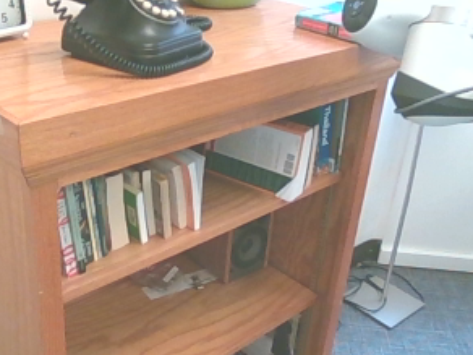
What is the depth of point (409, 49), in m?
0.783
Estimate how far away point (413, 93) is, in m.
0.761
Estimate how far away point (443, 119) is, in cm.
76.3
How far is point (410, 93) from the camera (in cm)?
76.4
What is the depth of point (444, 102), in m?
0.743
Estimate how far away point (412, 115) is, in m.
0.779
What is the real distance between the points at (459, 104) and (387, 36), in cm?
13.3
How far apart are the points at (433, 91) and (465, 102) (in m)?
0.038
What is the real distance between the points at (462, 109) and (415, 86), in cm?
5.9
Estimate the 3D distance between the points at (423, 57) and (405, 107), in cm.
6.1
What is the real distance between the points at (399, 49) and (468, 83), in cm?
12.5
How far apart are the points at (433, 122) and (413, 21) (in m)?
0.123
